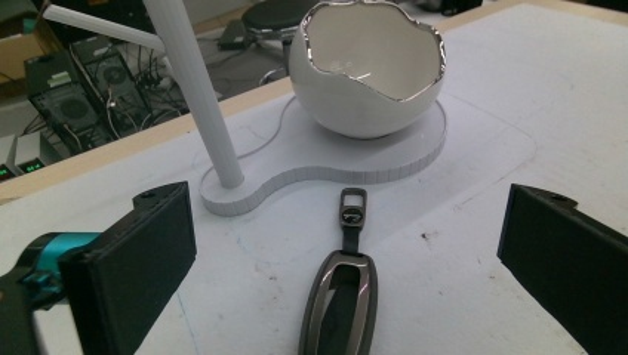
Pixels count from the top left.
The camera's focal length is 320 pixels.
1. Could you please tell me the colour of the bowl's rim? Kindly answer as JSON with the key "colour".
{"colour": "silver"}
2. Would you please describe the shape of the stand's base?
It is a flat, curvy slab with rounded ends.
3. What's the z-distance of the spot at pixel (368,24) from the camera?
approximately 30.2 cm
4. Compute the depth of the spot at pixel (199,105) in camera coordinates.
approximately 21.7 cm
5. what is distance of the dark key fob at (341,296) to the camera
approximately 19.6 cm
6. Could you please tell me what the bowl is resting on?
The base of the stand
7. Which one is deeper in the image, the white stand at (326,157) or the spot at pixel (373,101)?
the white stand at (326,157)
